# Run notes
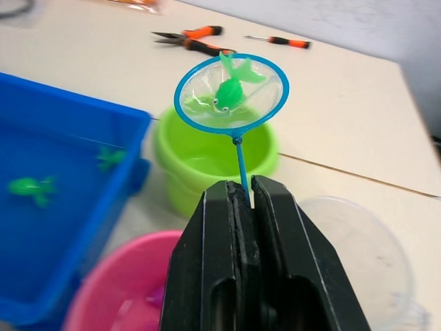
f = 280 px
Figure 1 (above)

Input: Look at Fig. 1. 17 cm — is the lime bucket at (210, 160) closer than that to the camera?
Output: No
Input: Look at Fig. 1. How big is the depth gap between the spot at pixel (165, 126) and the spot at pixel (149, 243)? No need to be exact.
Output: Approx. 5 cm
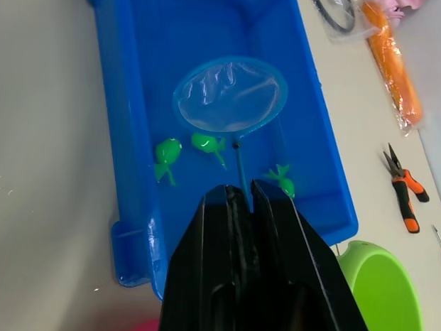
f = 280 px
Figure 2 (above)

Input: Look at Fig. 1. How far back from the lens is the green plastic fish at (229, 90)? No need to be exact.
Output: Approx. 18 cm
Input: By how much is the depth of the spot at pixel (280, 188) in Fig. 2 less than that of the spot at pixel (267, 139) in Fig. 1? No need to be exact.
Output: 18 cm
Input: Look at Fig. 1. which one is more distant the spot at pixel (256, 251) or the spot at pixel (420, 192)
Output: The spot at pixel (420, 192)
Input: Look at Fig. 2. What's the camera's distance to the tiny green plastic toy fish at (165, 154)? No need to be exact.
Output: Approx. 22 cm
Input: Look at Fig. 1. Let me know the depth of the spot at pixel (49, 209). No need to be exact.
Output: Approx. 26 cm
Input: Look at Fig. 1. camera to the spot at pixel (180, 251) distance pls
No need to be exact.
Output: Approx. 6 cm
